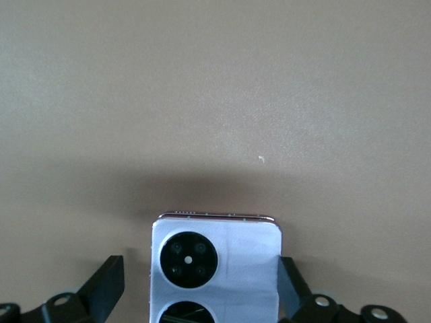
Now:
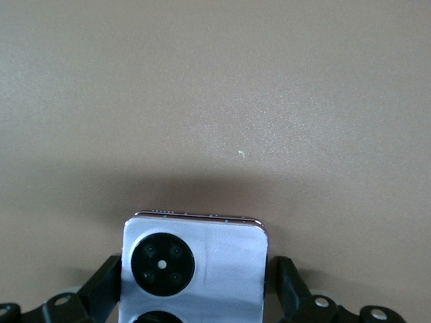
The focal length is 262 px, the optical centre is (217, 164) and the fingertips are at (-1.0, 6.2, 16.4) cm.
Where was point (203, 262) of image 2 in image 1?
[225, 257]
